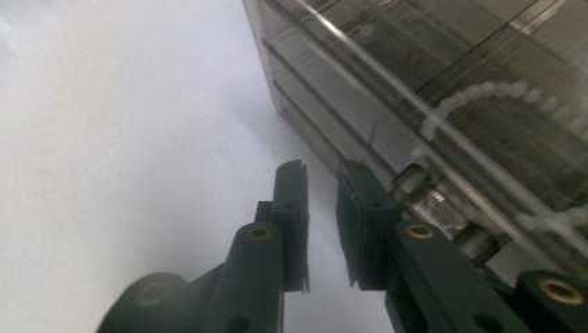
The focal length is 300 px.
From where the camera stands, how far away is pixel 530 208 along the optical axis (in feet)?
0.240

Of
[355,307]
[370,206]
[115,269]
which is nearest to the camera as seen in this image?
[370,206]

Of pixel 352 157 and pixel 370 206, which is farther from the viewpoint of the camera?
pixel 352 157

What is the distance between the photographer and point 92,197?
208 millimetres

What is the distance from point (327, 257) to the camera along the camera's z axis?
17.6 cm

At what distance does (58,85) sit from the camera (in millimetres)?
248

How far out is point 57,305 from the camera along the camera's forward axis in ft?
0.610

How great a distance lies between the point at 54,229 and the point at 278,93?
0.178 meters

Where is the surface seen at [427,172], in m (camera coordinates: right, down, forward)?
(0.036, 0.002, 0.080)

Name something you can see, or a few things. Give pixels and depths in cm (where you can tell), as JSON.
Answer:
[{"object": "box", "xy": [450, 83]}, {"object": "small drawer knob", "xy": [415, 182], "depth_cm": 8.1}, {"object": "white beaded strand", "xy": [479, 95]}]

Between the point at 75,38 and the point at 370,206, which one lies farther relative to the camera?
the point at 75,38

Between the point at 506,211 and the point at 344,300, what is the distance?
0.113 meters

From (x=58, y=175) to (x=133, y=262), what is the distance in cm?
9.4

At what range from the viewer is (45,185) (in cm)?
21.7

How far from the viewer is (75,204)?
0.208m

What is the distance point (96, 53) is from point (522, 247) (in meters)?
0.312

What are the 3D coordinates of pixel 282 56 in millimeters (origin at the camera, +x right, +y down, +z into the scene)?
(-5, -52, 140)

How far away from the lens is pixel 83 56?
25.6cm
